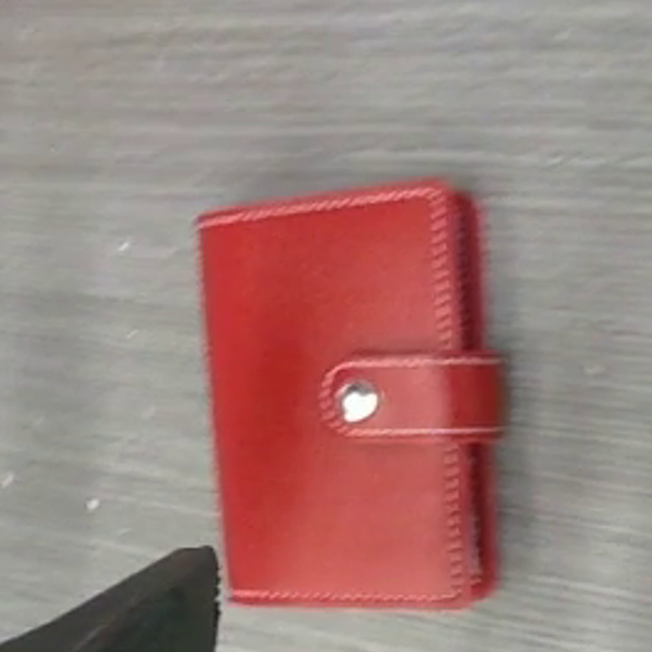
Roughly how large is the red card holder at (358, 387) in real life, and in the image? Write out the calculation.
Actual size ≈ 10.1 cm
Edges: (340, 195), (374, 605)
Apparent size = √((374 - 340)² + (605 - 195)²) = 411 px
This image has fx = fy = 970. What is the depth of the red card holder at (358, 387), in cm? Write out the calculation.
Distance = focal length × actual size / apparent size = 970 × 10.1 / 411 = 23.8 cm
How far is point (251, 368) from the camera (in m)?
0.251
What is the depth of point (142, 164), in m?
0.280
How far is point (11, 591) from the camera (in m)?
0.309
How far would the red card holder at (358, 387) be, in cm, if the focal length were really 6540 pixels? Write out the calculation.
Distance = focal length × actual size / apparent size = 6540 × 10.1 / 411 = 160.7 cm
